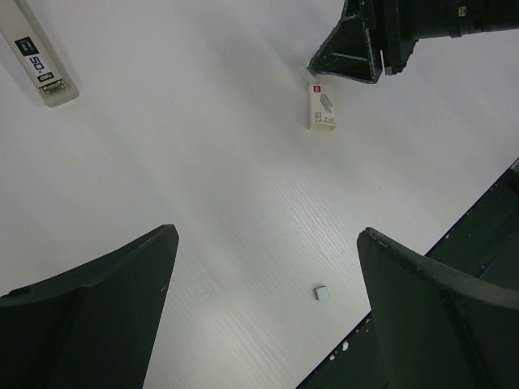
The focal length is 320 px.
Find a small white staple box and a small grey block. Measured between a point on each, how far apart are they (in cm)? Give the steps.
Small white staple box: at (321, 93), depth ≈ 36.9 cm
Small grey block: at (321, 292), depth ≈ 33.2 cm
Offset across the image ≈ 22.1 cm
Depth offset = 36.9 − 33.2 = 3.7 cm
Straight-line distance = √(offset across the image² + depth offset²) = √(22.1² + 3.7²) = 22.4 cm
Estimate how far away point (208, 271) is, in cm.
31.6
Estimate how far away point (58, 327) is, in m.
0.068
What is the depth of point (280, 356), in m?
0.314
